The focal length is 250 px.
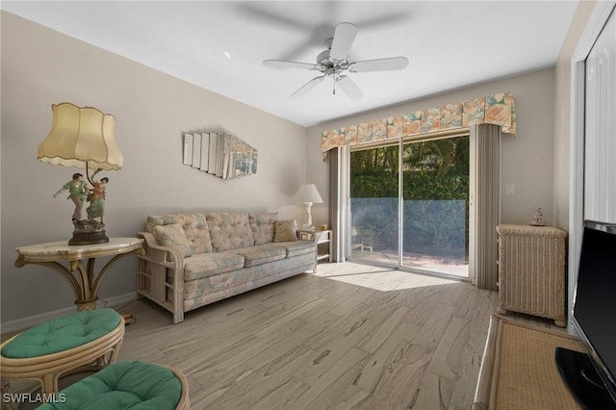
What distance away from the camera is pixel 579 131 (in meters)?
1.87

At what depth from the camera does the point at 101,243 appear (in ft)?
6.30

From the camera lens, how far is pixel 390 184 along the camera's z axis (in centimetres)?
404

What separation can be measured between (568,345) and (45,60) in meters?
3.91

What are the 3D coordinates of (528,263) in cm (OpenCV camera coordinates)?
(198, 52, 222)

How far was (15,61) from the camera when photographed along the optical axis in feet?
6.60

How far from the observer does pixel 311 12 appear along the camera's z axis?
75.7 inches

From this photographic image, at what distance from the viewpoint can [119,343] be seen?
4.62 feet

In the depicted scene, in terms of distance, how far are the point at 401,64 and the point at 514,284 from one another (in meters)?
2.23

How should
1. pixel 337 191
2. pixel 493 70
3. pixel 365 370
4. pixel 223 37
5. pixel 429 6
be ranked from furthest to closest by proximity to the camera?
pixel 337 191, pixel 493 70, pixel 223 37, pixel 429 6, pixel 365 370

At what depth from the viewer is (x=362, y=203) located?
14.4ft

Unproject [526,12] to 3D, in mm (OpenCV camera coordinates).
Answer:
(1694, -1486, 1916)

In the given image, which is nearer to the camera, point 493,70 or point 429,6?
point 429,6

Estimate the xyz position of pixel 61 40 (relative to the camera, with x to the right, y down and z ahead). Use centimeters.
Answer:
(-220, -147, 221)

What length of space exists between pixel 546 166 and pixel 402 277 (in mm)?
2074

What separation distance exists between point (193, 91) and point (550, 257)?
162 inches

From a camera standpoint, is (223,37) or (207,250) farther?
(207,250)

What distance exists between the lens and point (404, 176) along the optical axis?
3.87m

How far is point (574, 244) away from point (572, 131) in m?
0.88

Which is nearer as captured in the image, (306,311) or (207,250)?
(306,311)

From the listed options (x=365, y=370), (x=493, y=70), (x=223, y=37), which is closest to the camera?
(x=365, y=370)

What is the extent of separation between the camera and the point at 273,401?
1.31 metres

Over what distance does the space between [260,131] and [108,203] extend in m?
2.27
